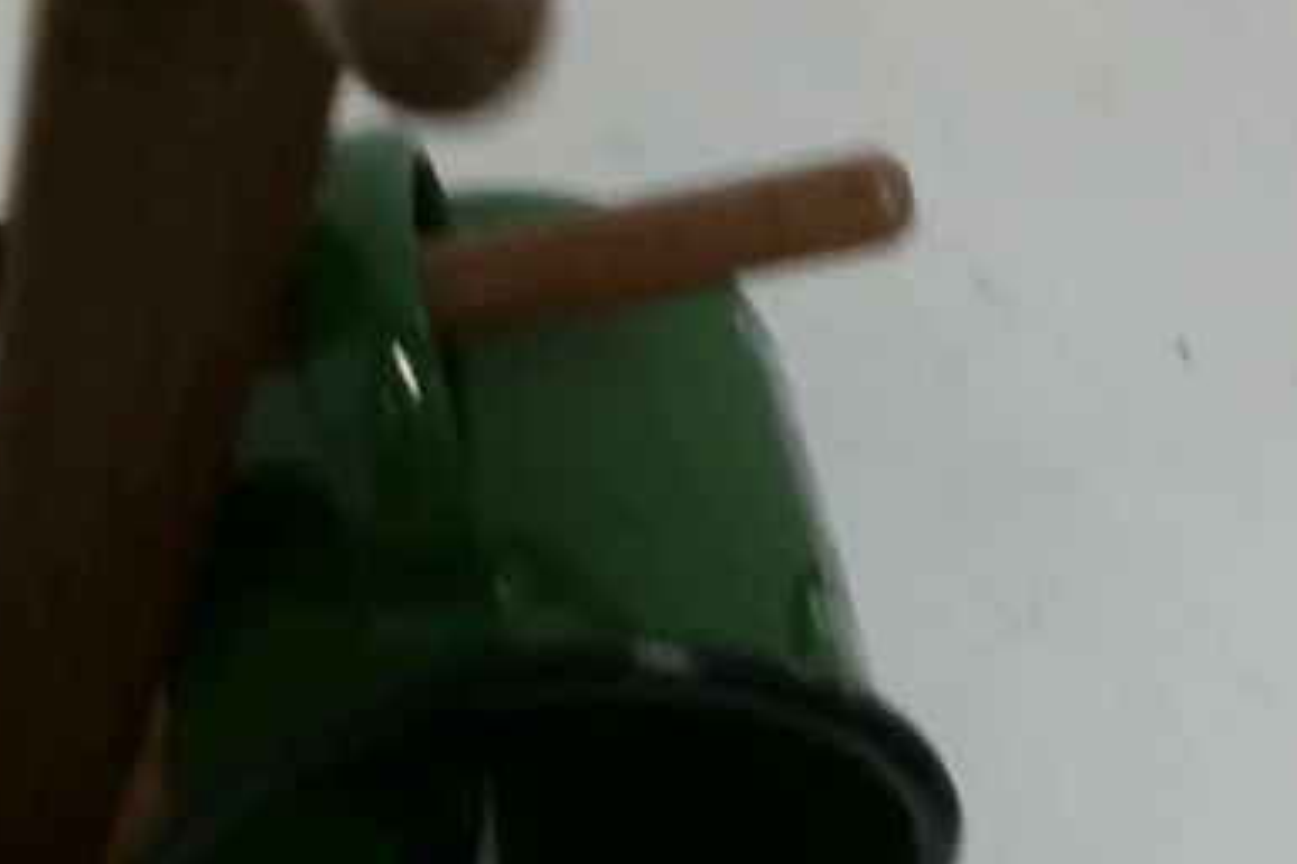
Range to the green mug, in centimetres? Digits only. 19.5
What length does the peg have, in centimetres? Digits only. 4.4
